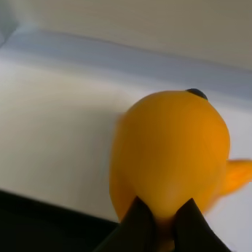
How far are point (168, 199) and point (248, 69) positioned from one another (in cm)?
24.5

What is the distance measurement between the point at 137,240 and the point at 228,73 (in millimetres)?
249

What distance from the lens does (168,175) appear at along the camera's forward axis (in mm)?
78

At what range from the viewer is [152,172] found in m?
0.080

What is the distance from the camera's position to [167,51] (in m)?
0.283

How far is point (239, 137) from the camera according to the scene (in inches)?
8.68

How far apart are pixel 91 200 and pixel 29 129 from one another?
9.7cm

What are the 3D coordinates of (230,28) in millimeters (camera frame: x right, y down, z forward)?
(105, -98, 227)

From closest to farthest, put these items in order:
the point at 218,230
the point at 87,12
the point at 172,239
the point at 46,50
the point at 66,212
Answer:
1. the point at 172,239
2. the point at 218,230
3. the point at 66,212
4. the point at 87,12
5. the point at 46,50

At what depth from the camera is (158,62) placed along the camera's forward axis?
28.0cm

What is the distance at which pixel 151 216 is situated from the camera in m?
0.079

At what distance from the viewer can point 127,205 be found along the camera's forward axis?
0.088 m

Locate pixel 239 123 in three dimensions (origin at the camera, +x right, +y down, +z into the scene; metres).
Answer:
(0.116, -0.003, 0.229)

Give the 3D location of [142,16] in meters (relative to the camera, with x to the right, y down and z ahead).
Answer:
(0.018, -0.117, 0.251)

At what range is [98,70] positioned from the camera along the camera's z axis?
27.8 centimetres

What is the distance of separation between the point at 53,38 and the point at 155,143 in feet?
0.909

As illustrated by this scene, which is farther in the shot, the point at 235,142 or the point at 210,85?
the point at 210,85

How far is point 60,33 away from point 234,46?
218 millimetres

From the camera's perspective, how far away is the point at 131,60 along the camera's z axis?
0.283m

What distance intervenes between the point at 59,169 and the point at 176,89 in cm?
14.5

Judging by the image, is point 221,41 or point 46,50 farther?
point 46,50

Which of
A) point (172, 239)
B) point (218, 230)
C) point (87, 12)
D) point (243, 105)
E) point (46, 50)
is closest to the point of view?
point (172, 239)
